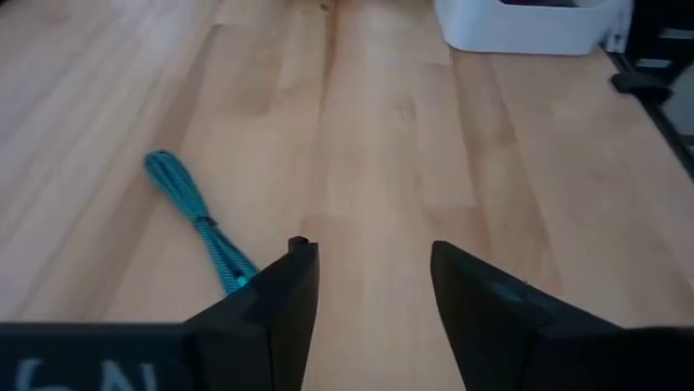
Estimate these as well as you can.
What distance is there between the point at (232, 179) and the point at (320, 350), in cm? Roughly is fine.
~15 centimeters
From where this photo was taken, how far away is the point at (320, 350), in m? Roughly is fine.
~0.21 meters
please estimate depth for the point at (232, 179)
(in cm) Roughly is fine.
~28 centimeters
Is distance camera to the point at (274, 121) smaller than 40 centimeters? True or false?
true
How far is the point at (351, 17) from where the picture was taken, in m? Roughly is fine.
~0.43 meters
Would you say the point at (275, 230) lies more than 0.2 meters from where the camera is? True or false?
true
